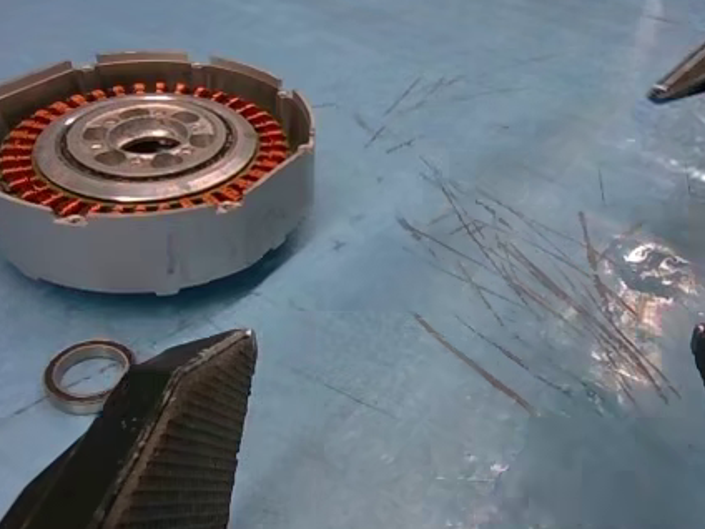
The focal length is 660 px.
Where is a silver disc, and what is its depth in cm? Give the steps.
Location: (147, 147)
Endpoints: (35, 148), (255, 148)
Size in pixels = 255 − 35 = 220 px
Actual size ≈ 5.9 cm
Distance from the camera = focal length × actual size / size in pixels = 660 × 5.9 / 220 = 17.7 cm
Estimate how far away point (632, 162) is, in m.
0.273
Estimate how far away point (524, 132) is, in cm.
28.1
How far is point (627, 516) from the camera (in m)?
0.144
